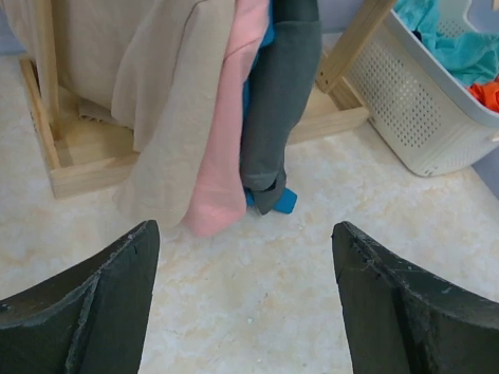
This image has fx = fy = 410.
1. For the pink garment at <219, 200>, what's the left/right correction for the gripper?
0.027m left.
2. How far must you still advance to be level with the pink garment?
~0.160m.
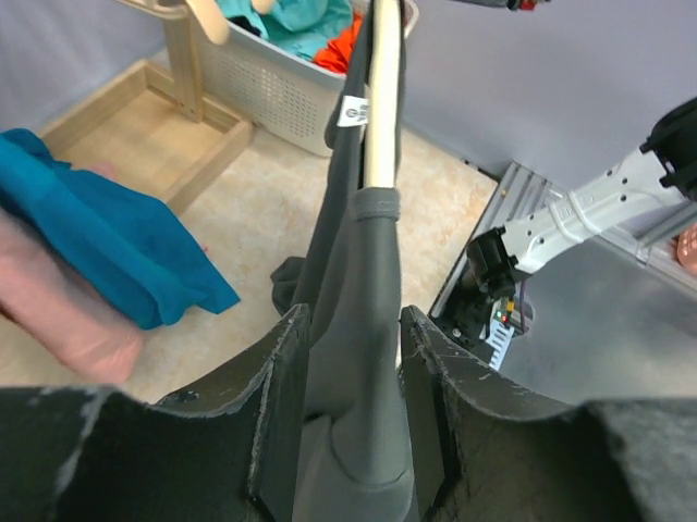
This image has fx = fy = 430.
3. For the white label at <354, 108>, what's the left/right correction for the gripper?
0.002m left.
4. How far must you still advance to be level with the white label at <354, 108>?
~0.147m.
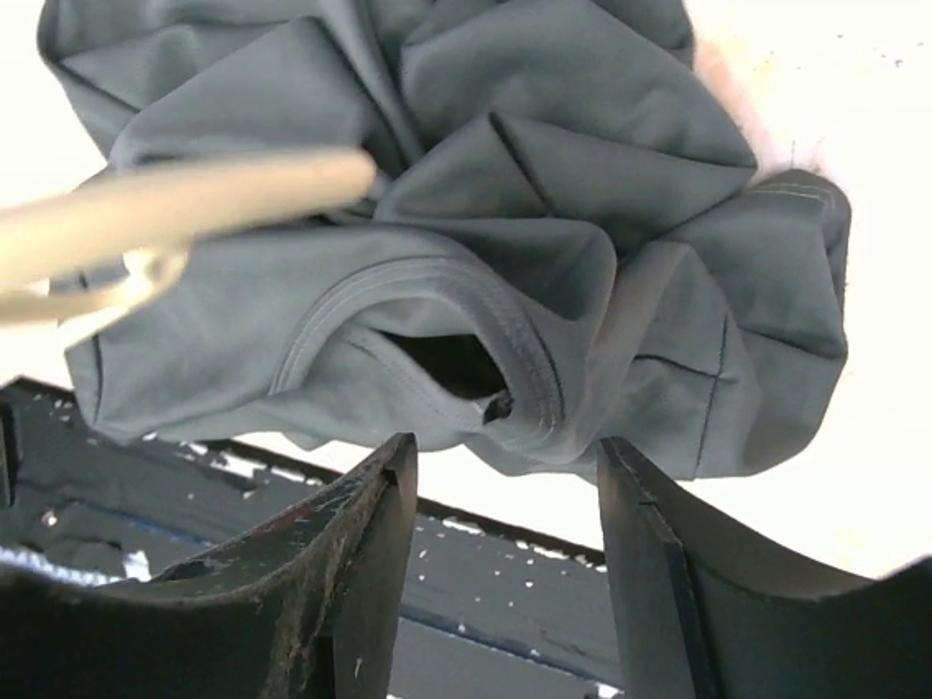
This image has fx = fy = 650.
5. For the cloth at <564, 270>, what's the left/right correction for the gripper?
0.016m right.
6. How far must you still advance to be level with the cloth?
~0.072m.
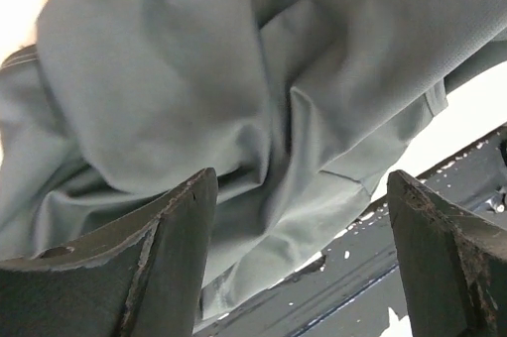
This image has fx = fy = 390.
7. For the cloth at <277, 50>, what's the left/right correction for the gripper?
0.017m left.
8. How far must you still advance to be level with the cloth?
~0.115m.
